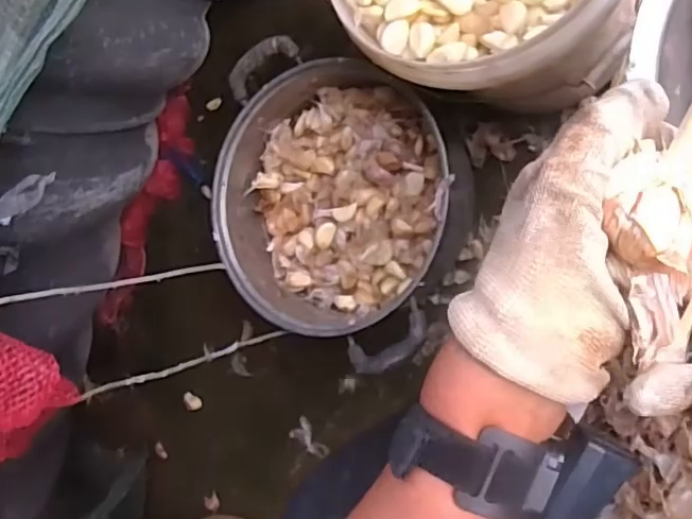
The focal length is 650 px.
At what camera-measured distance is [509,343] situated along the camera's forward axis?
0.231 meters

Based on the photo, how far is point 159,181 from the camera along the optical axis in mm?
921

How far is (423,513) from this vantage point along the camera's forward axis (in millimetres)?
245

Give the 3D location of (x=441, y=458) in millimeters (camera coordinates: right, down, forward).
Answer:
(36, 77, 244)

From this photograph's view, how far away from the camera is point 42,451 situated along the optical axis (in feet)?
2.516

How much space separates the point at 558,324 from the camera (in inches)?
8.97

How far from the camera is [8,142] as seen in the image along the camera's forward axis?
42.5cm

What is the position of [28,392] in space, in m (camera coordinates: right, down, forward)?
(-0.207, 0.072, 0.375)

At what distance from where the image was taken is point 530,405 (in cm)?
24.4

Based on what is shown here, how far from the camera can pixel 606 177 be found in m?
0.230

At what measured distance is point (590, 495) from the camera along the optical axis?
0.263 m
